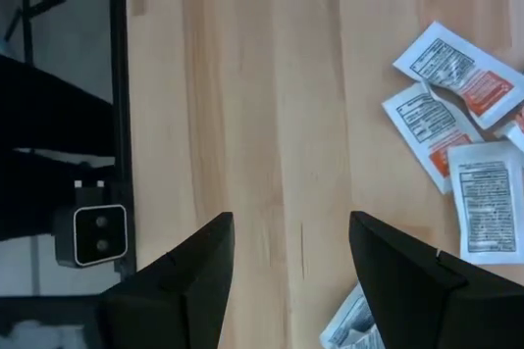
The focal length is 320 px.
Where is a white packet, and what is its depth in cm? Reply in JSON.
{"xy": [442, 59], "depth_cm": 17.7}
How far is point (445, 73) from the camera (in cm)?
17.7
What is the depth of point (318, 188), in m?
0.207
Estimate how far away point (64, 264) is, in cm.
23.4
